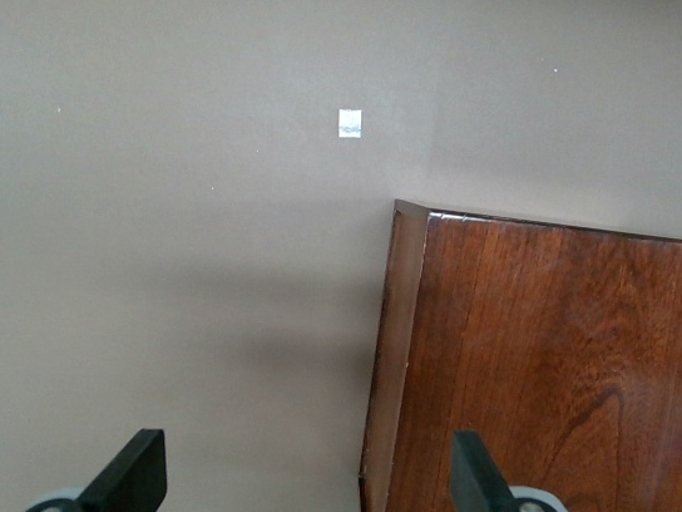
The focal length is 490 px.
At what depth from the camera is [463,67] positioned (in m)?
0.525

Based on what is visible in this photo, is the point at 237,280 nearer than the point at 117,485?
No

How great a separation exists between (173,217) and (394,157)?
10.00 inches

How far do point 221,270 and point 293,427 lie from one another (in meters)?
0.206

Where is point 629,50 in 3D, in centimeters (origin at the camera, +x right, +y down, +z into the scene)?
(31.3, -22.2, 52.6)

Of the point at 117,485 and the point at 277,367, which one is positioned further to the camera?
the point at 277,367

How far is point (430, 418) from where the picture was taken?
0.359 m

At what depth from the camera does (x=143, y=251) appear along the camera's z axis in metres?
0.546

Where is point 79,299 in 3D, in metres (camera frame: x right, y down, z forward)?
(-0.300, 0.050, 0.553)

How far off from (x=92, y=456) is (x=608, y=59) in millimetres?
749

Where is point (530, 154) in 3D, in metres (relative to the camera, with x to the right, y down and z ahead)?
(0.211, -0.112, 0.540)

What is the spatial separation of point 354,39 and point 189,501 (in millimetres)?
573

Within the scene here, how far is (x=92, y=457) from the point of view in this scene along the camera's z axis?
58.0 centimetres

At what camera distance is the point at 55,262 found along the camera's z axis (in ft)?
1.792

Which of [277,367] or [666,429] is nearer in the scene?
[666,429]

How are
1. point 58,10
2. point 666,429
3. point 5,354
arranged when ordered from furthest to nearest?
1. point 5,354
2. point 58,10
3. point 666,429

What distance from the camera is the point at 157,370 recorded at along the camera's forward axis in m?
0.566

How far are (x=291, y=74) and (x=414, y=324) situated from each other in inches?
12.48

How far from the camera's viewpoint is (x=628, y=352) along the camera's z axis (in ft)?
1.160

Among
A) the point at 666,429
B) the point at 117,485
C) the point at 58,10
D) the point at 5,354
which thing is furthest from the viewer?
the point at 5,354

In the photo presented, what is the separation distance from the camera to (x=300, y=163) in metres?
0.536

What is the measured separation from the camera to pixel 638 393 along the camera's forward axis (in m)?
0.358

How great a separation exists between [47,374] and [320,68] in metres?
0.472
